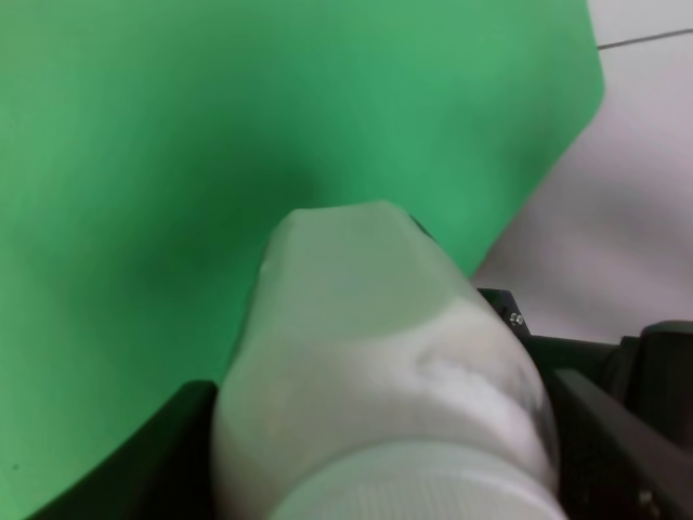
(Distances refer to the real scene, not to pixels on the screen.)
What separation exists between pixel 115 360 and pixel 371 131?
159 millimetres

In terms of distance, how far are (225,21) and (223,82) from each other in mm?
25

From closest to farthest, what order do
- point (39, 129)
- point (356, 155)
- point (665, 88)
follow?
point (39, 129) < point (356, 155) < point (665, 88)

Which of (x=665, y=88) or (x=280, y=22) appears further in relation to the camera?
(x=665, y=88)

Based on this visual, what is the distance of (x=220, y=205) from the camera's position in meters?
0.29

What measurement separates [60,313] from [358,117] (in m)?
0.16

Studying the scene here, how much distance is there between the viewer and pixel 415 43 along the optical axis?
13.06 inches

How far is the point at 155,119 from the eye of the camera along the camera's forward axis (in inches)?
10.46

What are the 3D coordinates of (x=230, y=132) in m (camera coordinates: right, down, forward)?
(-0.050, -0.053, 0.285)

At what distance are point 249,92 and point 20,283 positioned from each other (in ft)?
0.39

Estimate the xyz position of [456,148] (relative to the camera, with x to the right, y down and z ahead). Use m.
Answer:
(0.061, -0.059, 0.361)

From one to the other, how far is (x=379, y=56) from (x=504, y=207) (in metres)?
0.13

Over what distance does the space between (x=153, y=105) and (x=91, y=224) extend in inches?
2.09

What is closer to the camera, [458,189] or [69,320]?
[69,320]

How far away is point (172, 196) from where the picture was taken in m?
0.28

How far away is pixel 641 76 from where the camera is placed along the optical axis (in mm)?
440

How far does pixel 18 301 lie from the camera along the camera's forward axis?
24.9 cm

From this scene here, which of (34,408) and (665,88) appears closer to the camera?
(34,408)

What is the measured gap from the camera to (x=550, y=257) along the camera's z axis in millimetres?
489

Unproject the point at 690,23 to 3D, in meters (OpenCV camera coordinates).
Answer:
(0.228, -0.153, 0.438)

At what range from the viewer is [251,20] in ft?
0.93

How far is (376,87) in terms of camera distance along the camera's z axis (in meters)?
0.32

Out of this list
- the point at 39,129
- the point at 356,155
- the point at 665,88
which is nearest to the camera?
the point at 39,129
